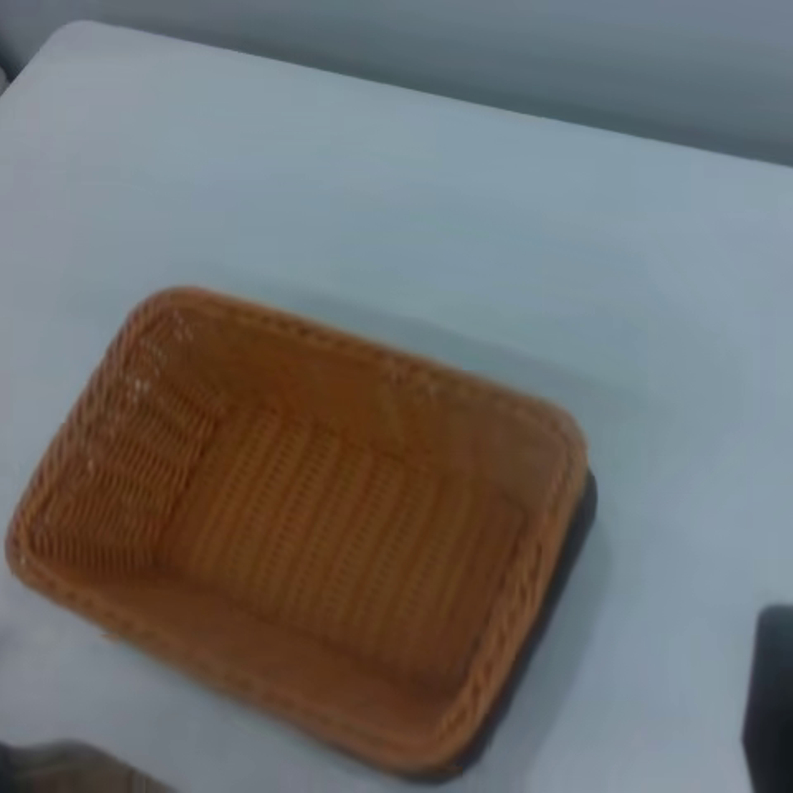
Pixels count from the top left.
1. What's the brown basket at x=306, y=511's width? Use m. Digits only.
0.201
2. Along the viewing direction, how far away is the brown basket at x=306, y=511? Use m. Digits only.
0.629
